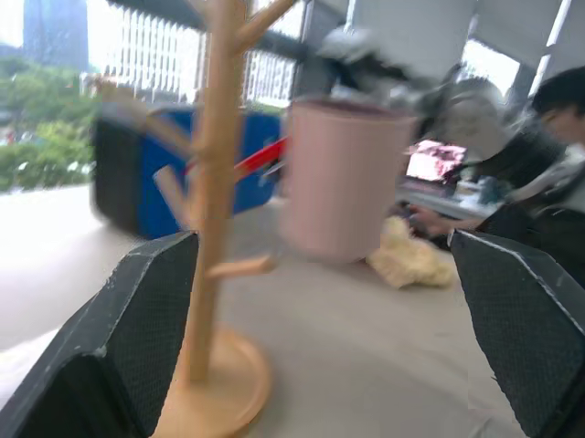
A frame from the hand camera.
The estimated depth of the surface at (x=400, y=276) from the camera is 478 mm.
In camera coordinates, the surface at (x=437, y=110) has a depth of 327 mm.
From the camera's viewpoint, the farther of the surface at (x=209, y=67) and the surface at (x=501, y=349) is the surface at (x=209, y=67).
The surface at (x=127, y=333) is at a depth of 60 mm.
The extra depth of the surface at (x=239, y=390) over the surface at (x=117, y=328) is 190 mm.
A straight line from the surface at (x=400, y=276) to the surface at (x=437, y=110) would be 231 mm long.
